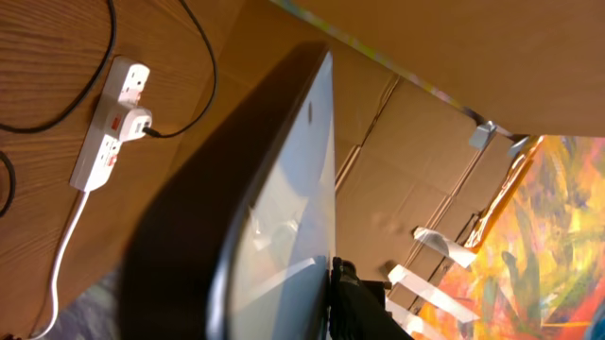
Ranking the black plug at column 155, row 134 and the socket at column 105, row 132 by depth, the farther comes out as the black plug.
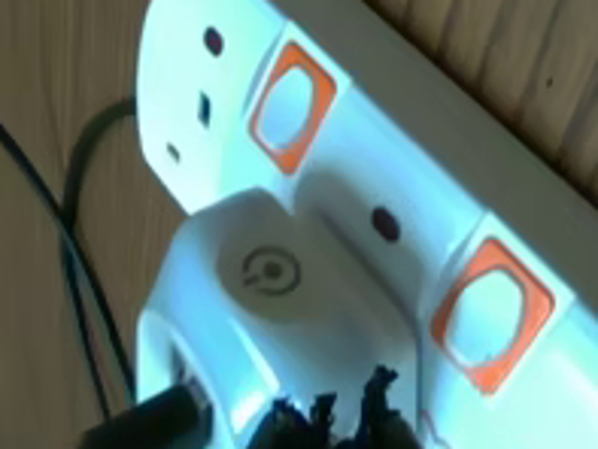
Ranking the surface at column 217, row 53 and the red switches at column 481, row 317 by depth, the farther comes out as the surface at column 217, row 53.
